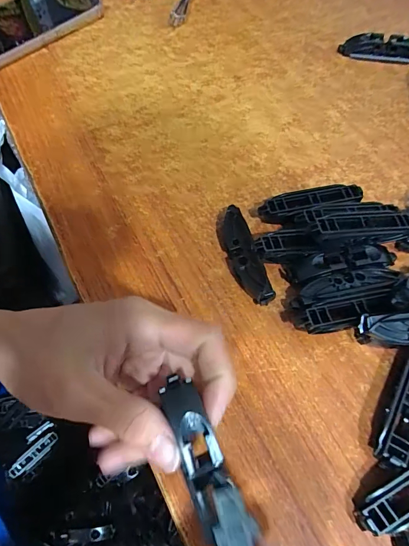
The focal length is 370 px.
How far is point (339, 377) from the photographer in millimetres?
239

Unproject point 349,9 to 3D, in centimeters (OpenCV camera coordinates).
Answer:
(16.0, -29.3, 43.4)

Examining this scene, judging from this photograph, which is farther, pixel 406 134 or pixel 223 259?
pixel 406 134

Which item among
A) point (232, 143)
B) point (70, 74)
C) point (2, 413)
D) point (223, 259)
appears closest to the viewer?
point (223, 259)

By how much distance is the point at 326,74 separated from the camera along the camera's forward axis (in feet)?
1.266

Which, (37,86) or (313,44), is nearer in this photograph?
(37,86)

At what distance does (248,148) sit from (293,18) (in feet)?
0.661

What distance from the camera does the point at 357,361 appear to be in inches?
9.62

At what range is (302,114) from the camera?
0.356m

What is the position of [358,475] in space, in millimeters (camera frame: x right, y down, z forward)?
(87, 116, 212)

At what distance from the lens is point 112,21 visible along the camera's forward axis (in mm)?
418

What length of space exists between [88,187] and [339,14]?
35.0 cm

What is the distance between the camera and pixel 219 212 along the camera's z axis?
0.297 meters

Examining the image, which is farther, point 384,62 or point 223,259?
point 384,62

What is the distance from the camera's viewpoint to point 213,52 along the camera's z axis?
395mm

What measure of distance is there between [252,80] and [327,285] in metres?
0.237

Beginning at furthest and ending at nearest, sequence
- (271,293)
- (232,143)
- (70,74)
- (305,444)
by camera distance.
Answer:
1. (70,74)
2. (232,143)
3. (271,293)
4. (305,444)

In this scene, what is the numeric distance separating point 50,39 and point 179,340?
38.2 cm

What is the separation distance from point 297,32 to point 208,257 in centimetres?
29.7

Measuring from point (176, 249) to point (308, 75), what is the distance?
242 millimetres

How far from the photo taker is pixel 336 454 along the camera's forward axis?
21.7 centimetres

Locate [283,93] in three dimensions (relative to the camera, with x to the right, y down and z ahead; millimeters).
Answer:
(76, -175, 372)

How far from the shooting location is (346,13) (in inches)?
16.91
